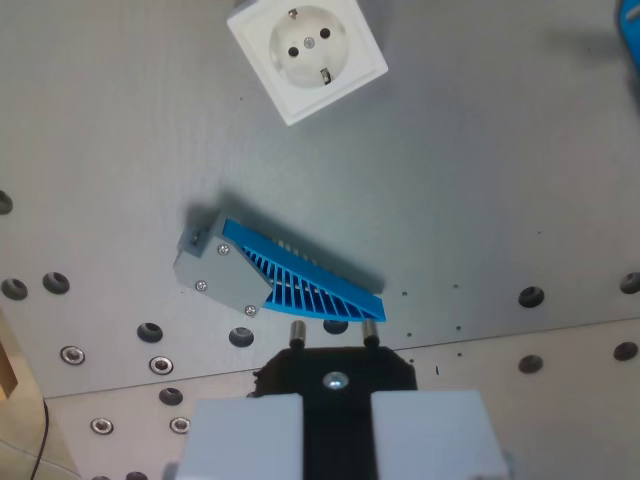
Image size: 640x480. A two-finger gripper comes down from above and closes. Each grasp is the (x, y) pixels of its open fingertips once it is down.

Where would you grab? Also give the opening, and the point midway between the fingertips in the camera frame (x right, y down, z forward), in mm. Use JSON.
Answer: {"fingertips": [[263, 311], [308, 245]], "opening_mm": 61, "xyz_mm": [-24, 18, 410]}

